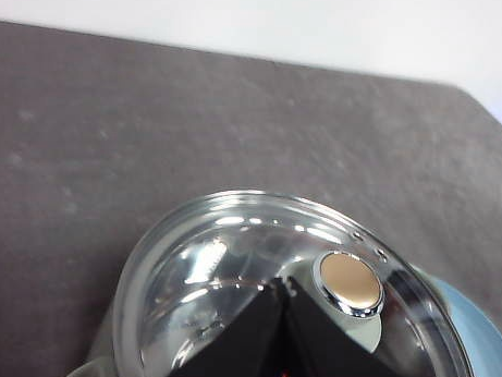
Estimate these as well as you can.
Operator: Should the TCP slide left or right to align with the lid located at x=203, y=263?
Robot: Left.
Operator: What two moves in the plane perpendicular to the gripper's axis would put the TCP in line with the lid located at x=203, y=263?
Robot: Left: 0.057 meters, then down: 0.101 meters.
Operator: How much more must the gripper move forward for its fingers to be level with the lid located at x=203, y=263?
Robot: 0.203 meters.
